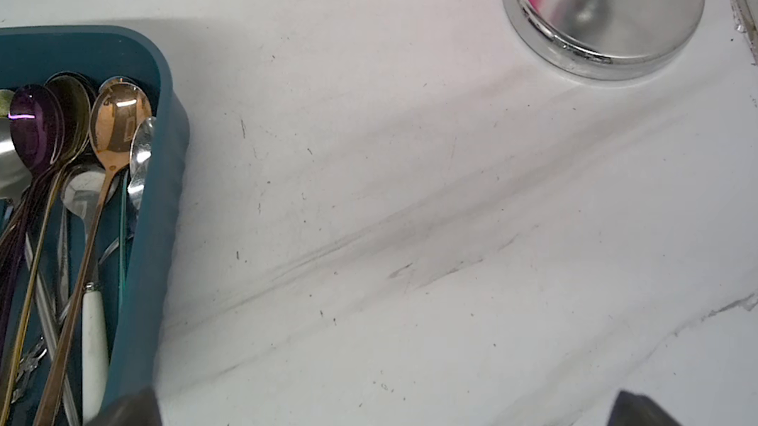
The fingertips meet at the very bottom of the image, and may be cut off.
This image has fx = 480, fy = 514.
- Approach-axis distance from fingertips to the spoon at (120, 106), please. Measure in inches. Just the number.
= 9.2
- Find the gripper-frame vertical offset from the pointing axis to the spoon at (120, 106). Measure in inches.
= 1.2 down
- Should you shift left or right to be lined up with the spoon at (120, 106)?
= left
